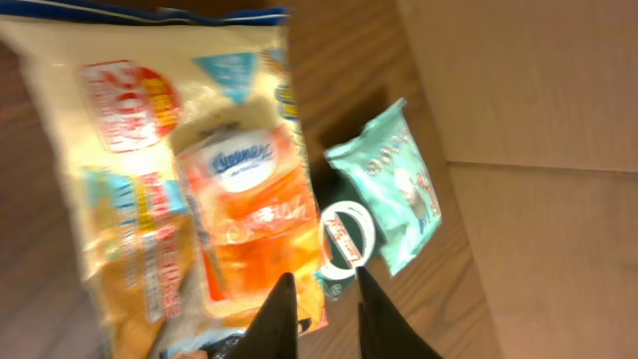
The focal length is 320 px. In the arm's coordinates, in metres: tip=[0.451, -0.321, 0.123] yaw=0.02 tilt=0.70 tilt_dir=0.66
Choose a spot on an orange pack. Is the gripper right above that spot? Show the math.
Orange pack: pixel (260, 232)
Where the gripper would land: (239, 251)
Gap right in the image ≈ 0.008 m
Gap up in the image ≈ 0.008 m
Image right, in the arm's axes = (cos(yaw), sin(yaw)) = (cos(0.02), sin(0.02)) = (1.000, 0.020)
Image up, in the arm's axes = (-sin(yaw), cos(yaw)) = (-0.020, 1.000)
Move = gap right × image right + gap up × image up = 0.008 × (1.000, 0.020) + 0.008 × (-0.020, 1.000) = (0.008, 0.008) m
Target = tip + move = (0.451, -0.321) + (0.008, 0.008) = (0.459, -0.313) m
Length of the move = √(0.008² + 0.008²) = 0.011 m
Lined up (within 0.02 m)? 0.011 < 0.02, so yes
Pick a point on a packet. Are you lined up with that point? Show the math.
Packet: pixel (138, 88)
Where the gripper would land: (239, 251)
Gap right in the image ≈ -0.039 m
Gap up in the image ≈ 0.072 m
Image right, in the arm's axes = (cos(yaw), sin(yaw)) = (cos(0.02), sin(0.02)) = (1.000, 0.020)
Image up, in the arm's axes = (-sin(yaw), cos(yaw)) = (-0.020, 1.000)
Move = gap right × image right + gap up × image up = -0.039 × (1.000, 0.020) + 0.072 × (-0.020, 1.000) = (-0.040, 0.071) m
Target = tip + move = (0.451, -0.321) + (-0.040, 0.071) = (0.411, -0.250) m
Length of the move = √((-0.040)² + 0.071²) = 0.081 m
Lined up (within 0.02 m)? 0.081 ≥ 0.02, so no
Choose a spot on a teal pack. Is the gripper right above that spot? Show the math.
Teal pack: pixel (377, 160)
Where the gripper would land: (239, 251)
Gap right in the image ≈ 0.118 m
Gap up in the image ≈ 0.044 m
Image right, in the arm's axes = (cos(yaw), sin(yaw)) = (cos(0.02), sin(0.02)) = (1.000, 0.020)
Image up, in the arm's axes = (-sin(yaw), cos(yaw)) = (-0.020, 1.000)
Move = gap right × image right + gap up × image up = 0.118 × (1.000, 0.020) + 0.044 × (-0.020, 1.000) = (0.117, 0.046) m
Target = tip + move = (0.451, -0.321) + (0.117, 0.046) = (0.568, -0.275) m
Length of the move = √(0.117² + 0.046²) = 0.126 m
Lined up (within 0.02 m)? 0.126 ≥ 0.02, so no
